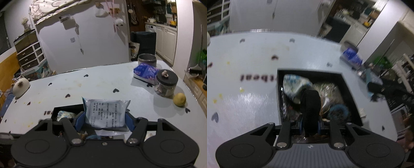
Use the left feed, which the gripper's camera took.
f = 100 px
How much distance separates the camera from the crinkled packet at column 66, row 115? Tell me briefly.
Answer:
The crinkled packet at column 66, row 115 has a depth from the camera of 273 mm.
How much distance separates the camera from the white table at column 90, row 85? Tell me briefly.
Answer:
The white table at column 90, row 85 has a depth from the camera of 493 mm.
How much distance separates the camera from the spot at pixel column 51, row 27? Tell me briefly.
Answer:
The spot at pixel column 51, row 27 has a depth from the camera of 876 mm.
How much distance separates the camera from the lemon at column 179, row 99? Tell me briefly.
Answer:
The lemon at column 179, row 99 has a depth from the camera of 289 mm.
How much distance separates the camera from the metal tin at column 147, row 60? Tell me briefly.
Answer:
The metal tin at column 147, row 60 has a depth from the camera of 477 mm.
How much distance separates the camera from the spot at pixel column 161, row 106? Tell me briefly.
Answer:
The spot at pixel column 161, row 106 has a depth from the camera of 323 mm.
